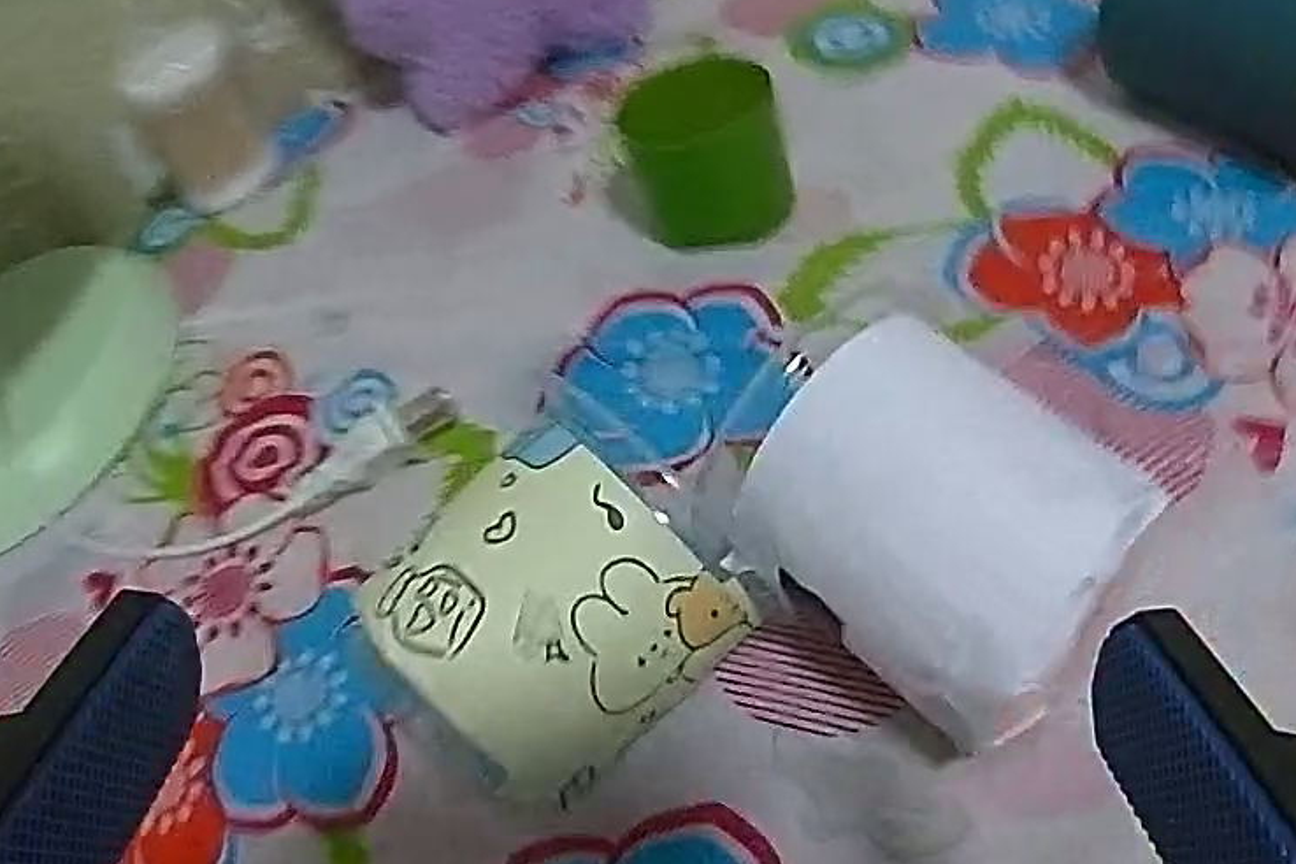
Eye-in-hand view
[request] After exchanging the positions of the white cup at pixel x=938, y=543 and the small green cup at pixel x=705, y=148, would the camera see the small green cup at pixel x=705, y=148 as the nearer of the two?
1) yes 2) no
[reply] 1
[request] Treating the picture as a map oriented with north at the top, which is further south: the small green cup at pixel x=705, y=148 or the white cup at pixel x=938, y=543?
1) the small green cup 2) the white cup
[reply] 2
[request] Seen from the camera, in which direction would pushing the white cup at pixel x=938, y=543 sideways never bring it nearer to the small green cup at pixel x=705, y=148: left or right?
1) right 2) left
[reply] 1
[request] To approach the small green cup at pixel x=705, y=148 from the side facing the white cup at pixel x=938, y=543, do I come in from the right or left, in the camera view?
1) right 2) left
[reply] 1
